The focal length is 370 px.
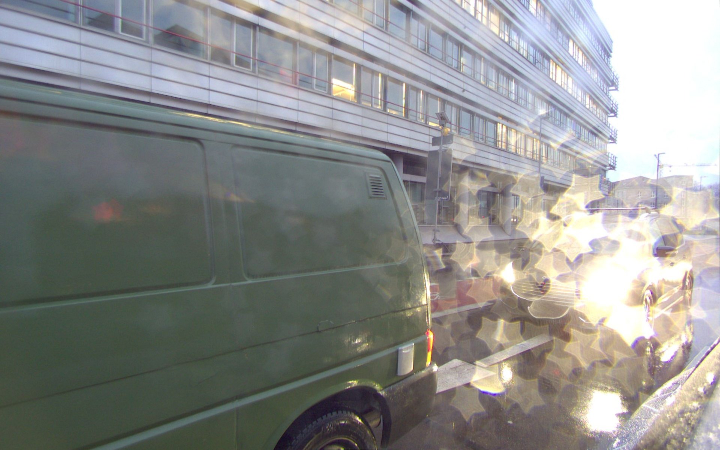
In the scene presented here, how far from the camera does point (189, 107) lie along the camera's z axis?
1.43m

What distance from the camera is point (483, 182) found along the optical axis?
24.3 m

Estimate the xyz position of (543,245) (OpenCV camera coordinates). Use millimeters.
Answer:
(3287, 408, 6479)

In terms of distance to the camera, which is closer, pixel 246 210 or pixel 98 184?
pixel 98 184

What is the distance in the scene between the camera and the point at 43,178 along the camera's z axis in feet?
3.61

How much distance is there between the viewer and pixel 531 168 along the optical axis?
2635 cm

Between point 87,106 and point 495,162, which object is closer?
point 87,106

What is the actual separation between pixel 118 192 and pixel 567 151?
37.2 meters

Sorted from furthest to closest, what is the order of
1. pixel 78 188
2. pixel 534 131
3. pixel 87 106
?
pixel 534 131 > pixel 87 106 > pixel 78 188

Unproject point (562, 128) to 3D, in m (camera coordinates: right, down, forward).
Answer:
(17.10, -7.30, 30.73)

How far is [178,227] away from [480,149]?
21838mm

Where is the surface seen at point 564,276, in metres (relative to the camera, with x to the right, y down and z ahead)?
(2.75, 0.70, 4.89)

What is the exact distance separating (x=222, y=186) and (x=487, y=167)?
2240 centimetres

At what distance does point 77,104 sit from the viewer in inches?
45.8

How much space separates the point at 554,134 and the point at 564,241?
85.8 feet

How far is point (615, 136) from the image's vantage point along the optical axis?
4614cm

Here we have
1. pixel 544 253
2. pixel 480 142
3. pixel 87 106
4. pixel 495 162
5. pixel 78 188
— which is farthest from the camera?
pixel 495 162

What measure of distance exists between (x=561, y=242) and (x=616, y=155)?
48.8 meters

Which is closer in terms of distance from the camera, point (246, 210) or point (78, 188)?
point (78, 188)

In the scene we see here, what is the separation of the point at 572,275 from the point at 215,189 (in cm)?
490

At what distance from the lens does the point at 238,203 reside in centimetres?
132

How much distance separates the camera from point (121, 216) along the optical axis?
1.09 metres

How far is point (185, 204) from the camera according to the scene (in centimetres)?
123
